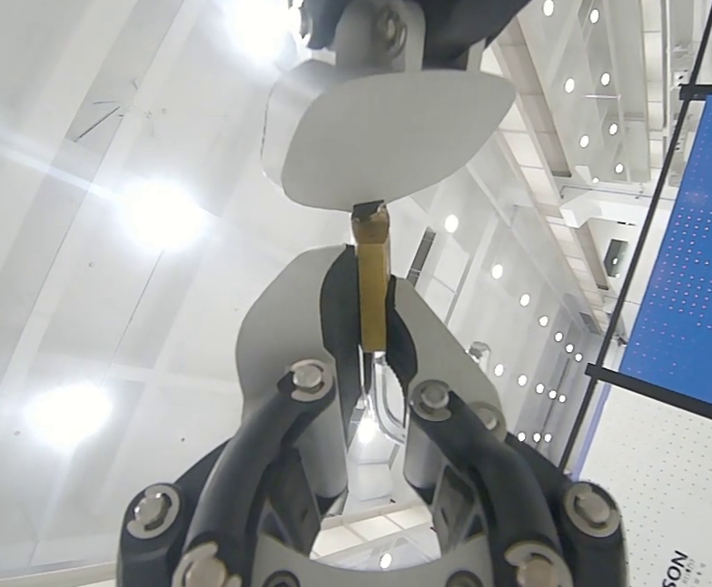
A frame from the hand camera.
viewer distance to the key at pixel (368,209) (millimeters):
134
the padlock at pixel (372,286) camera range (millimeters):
129
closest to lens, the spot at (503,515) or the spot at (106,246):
spot at (503,515)
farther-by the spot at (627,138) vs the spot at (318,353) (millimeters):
6224
